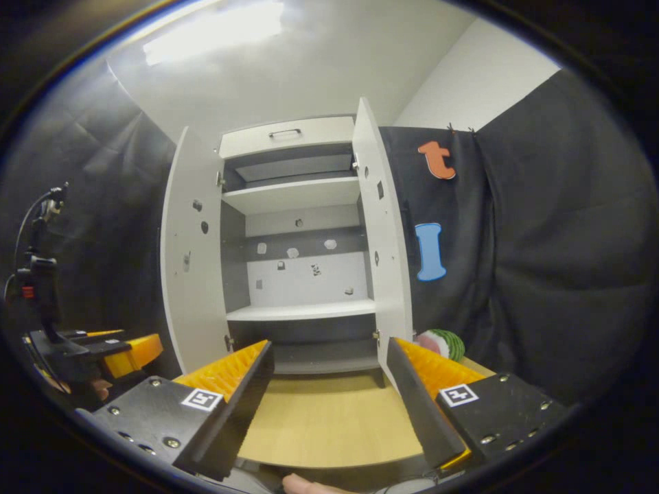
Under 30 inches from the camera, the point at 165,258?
yes
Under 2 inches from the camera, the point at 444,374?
no
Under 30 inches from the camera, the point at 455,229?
no
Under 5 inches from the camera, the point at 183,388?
yes
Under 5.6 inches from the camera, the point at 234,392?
yes
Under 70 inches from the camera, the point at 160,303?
yes
